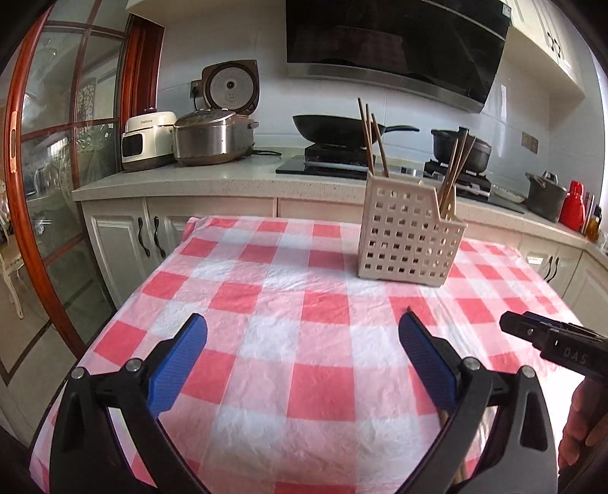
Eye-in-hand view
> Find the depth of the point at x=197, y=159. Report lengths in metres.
It's about 0.666 metres away.
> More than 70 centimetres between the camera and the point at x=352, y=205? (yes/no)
No
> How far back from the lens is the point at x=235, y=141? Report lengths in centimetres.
The camera is 71.3 centimetres from the point at x=235, y=141.
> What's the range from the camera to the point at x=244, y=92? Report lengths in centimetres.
79.9 centimetres or so.
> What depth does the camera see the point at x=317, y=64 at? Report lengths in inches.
The point at x=317, y=64 sits about 28.4 inches away.
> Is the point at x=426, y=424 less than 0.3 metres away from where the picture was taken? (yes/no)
Yes
